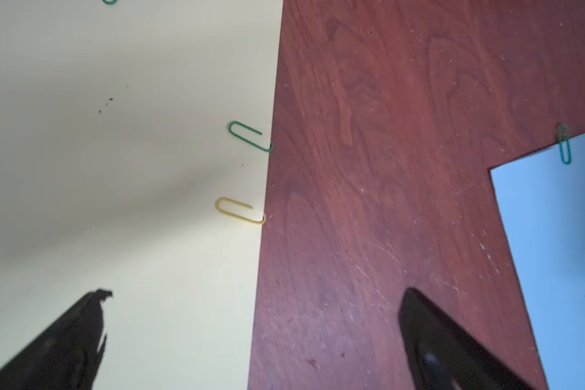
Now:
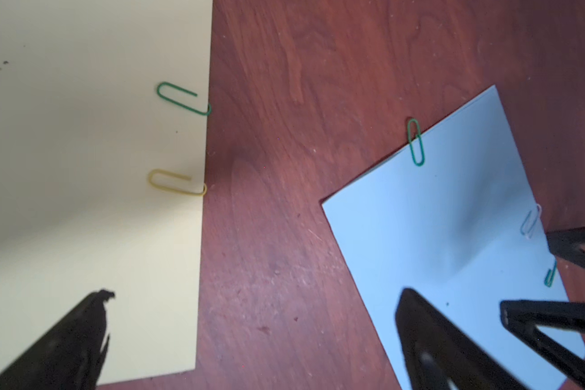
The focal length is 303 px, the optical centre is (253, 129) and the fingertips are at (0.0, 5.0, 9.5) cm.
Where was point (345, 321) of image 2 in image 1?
[391, 363]
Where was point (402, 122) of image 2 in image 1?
[443, 169]
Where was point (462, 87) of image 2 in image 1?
[500, 139]
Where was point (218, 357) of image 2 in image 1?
[268, 386]
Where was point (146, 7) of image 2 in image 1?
[223, 58]
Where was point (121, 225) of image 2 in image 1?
[189, 245]
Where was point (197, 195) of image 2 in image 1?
[257, 224]
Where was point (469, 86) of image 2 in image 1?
[506, 138]
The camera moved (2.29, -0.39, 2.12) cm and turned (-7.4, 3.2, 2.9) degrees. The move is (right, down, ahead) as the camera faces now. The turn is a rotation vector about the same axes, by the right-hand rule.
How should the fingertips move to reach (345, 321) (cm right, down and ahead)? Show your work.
In image 1: (391, 363)
Lens distortion: small
Corrected for the turn = (391, 363) rotated by (7.4, -3.2, -2.9) degrees = (370, 296)
Parallax in x = 370 - 345 = 25 px
Pixels from centre = 370 - 253 = 117 px
Depth = (focal length * move right - pixels from centre * move ahead) / parallax = (303 * 2.29 - 117 * 2.12) / 25 = (693.87 - 248.04) / 25 = 445.83 / 25 = 17.8 cm
Right of the camera ~ 5.4 cm
Down from the camera ~ 10.6 cm
From the fingertips = (right, down, depth) - fingertips = (5.4, 10.6, 17.8) - (0.0, 5.0, 9.5) = (5.4, 5.6, 8.3) cm
If I closed now, would that point be between the fingertips? no
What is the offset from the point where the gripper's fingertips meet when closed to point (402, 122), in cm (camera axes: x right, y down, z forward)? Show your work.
In image 1: (443, 169)
Lens distortion: small
Corrected for the turn = (443, 169) rotated by (7.4, -3.2, -2.9) degrees = (420, 120)
Parallax in x = 420 - 402 = 18 px
Pixels from centre = 420 - 253 = 167 px
Depth = (focal length * move right - pixels from centre * move ahead) / parallax = (303 * 2.29 - 167 * 2.12) / 18 = (693.87 - 354.04) / 18 = 339.83 / 18 = 18.9 cm
Right of the camera = (x - centre x) * depth / focal length = (402 - 253) * 18.9 / 303 = 9.3 cm
Down from the camera = (y - centre y) * depth / focal length = (122 - 129) * 18.9 / 303 = -0.4 cm
From the fingertips = (right, down, depth) - fingertips = (9.3, -0.4, 18.9) - (0.0, 5.0, 9.5) = (9.3, -5.4, 9.4) cm
If I closed now, would that point be between the fingertips? no
